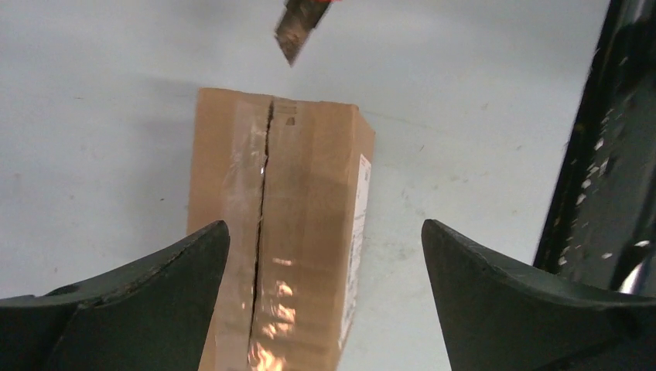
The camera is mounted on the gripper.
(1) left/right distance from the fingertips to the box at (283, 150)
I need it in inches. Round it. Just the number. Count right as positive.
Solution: -1
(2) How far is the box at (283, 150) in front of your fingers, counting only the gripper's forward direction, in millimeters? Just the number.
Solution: 53
